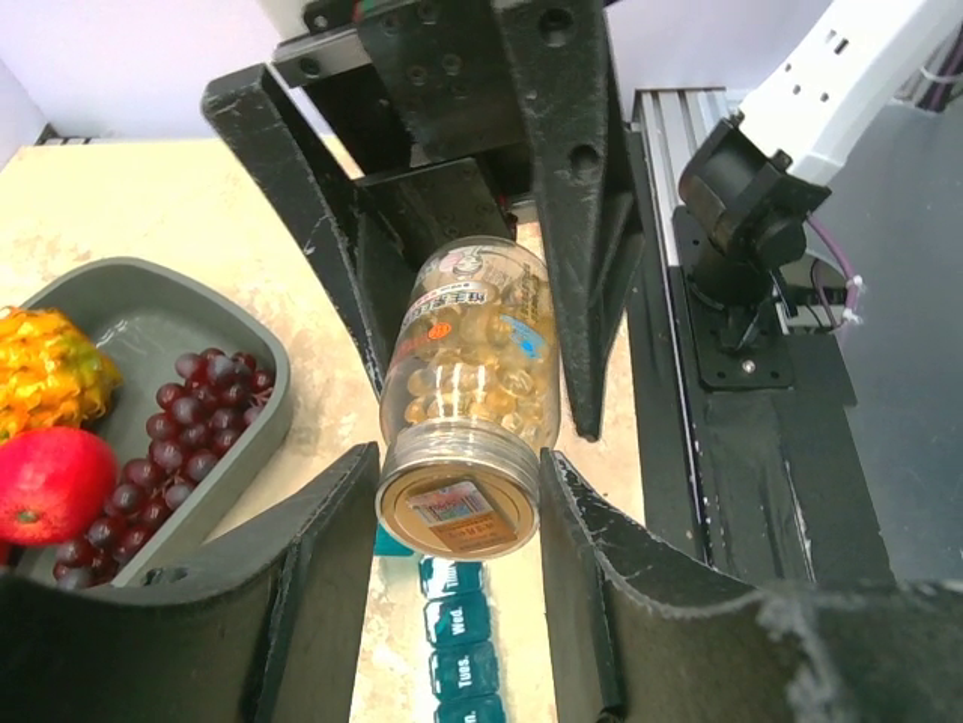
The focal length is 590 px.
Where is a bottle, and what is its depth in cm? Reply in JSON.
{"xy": [470, 398], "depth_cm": 14.2}
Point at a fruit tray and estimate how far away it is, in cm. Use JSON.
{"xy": [142, 312], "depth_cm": 52.6}
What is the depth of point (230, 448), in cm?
38.8
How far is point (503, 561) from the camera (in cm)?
39.9
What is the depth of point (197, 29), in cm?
62.9
